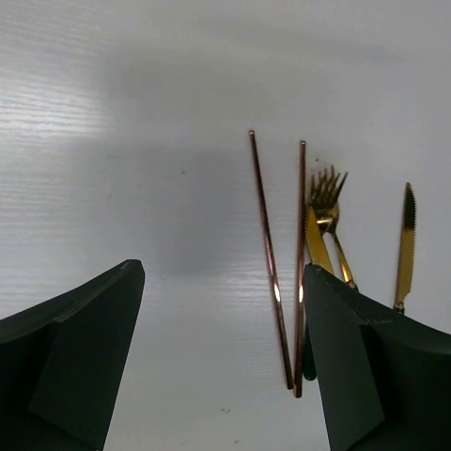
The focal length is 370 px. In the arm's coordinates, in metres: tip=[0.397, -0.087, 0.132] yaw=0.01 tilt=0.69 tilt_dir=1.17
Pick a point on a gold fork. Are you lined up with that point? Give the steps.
Gold fork: at (325, 192)
Where the gripper would land if lowered vertically: (175, 211)
Offset right in the picture ≈ 0.113 m
Offset up in the picture ≈ 0.009 m
Picture right, in the arm's axes = (cos(yaw), sin(yaw)) = (cos(0.01), sin(0.01)) = (1.000, 0.010)
Picture up, in the arm's axes = (-sin(yaw), cos(yaw)) = (-0.010, 1.000)
Move = offset right · picture right + offset up · picture up = 0.113 · (1.000, 0.010) + 0.009 · (-0.010, 1.000) = (0.113, 0.010) m
Target = tip + move = (0.397, -0.087) + (0.113, 0.010) = (0.510, -0.077) m
Distance to move = √(0.113² + 0.010²) = 0.113 m
Lined up (within 0.02 m)? 0.113 ≥ 0.02, so no
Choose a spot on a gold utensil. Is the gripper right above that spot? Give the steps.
Gold utensil: at (409, 220)
Where the gripper would land if lowered vertically: (175, 211)
Offset right in the picture ≈ 0.200 m
Offset up in the picture ≈ -0.020 m
Picture right, in the arm's axes = (cos(yaw), sin(yaw)) = (cos(0.01), sin(0.01)) = (1.000, 0.010)
Picture up, in the arm's axes = (-sin(yaw), cos(yaw)) = (-0.010, 1.000)
Move = offset right · picture right + offset up · picture up = 0.200 · (1.000, 0.010) + (-0.020) · (-0.010, 1.000) = (0.200, -0.018) m
Target = tip + move = (0.397, -0.087) + (0.200, -0.018) = (0.597, -0.105) m
Distance to move = √(0.200² + (-0.018)²) = 0.201 m
Lined up (within 0.02 m)? 0.201 ≥ 0.02, so no
